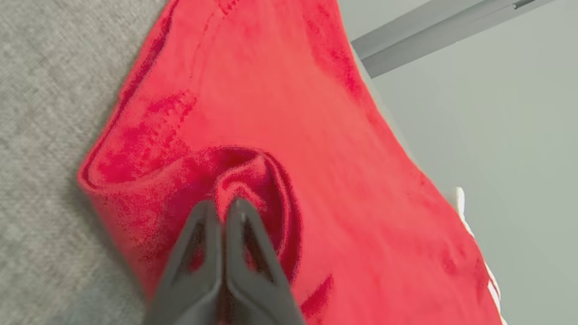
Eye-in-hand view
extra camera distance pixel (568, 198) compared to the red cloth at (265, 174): 62cm.
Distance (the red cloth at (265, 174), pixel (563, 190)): 73cm.
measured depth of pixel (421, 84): 69cm.
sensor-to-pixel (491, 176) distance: 76cm.
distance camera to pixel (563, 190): 75cm.
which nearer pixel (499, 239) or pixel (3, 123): Pixel (3, 123).
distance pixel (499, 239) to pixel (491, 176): 13cm.
